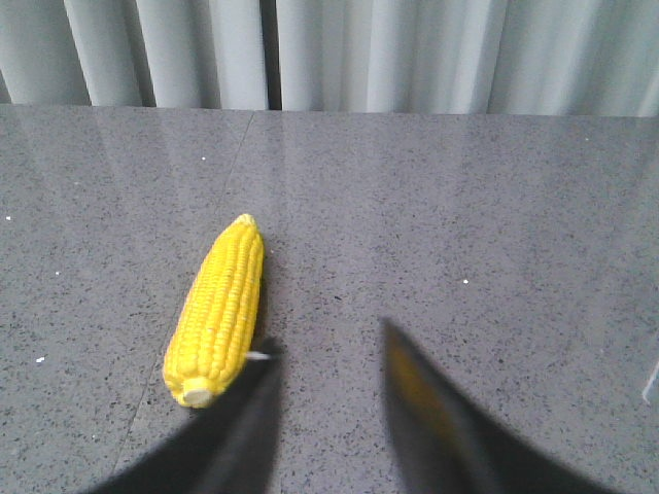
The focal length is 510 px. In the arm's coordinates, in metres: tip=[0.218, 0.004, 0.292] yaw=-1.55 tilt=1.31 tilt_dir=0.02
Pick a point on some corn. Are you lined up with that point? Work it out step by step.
Corn: pixel (211, 340)
Where the gripper would land if it went straight down: below the image
Error right in the image ≈ -0.076 m
Error up in the image ≈ 0.132 m
Image right, in the arm's axes = (cos(yaw), sin(yaw)) = (cos(-1.55), sin(-1.55)) = (0.021, -1.000)
Image up, in the arm's axes = (-sin(yaw), cos(yaw)) = (1.000, 0.021)
Move = error right × image right + error up × image up = -0.076 × (0.021, -1.000) + 0.132 × (1.000, 0.021) = (0.130, 0.079) m
New position = tip + move = (0.218, 0.004) + (0.130, 0.079) = (0.348, 0.083) m
Length of the move = √(0.130² + 0.079²) = 0.152 m
Lined up (within 0.02 m)? 0.152 ≥ 0.02, so no
